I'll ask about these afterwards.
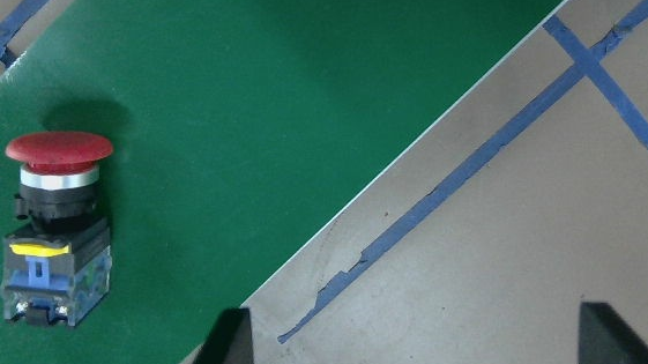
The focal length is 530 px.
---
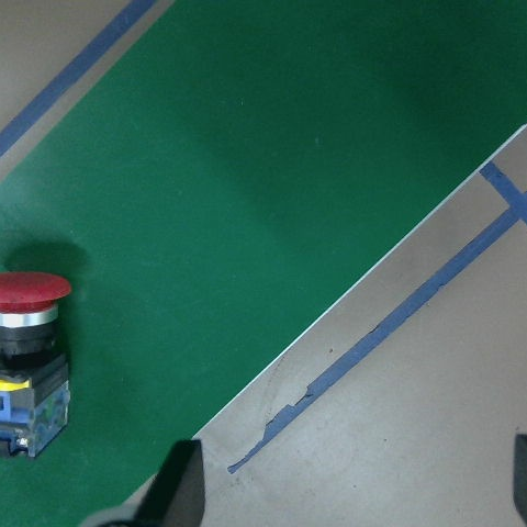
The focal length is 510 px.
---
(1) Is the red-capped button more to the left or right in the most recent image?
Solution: left
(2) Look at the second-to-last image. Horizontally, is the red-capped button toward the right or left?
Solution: left
